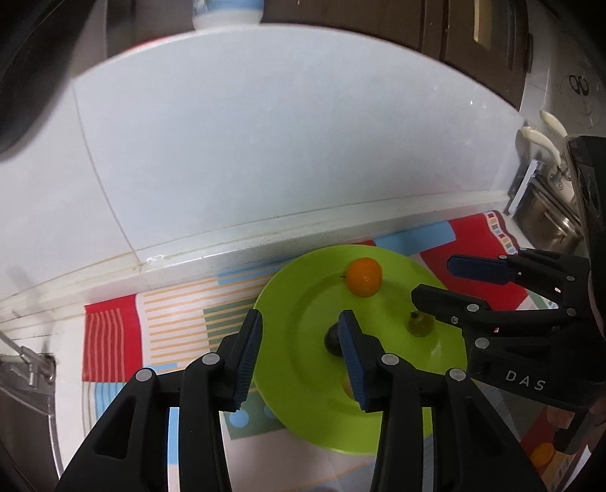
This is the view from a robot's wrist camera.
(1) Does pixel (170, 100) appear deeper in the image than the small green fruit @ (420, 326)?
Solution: no
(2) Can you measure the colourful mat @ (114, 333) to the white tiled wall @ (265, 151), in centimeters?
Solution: 24.5
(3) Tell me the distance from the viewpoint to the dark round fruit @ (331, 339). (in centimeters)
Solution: 19.3
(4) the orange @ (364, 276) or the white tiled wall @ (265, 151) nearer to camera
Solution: white tiled wall
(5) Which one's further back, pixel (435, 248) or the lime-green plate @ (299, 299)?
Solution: pixel (435, 248)
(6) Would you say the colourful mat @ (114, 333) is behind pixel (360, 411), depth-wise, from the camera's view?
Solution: yes
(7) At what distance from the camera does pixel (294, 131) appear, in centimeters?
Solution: 17.5
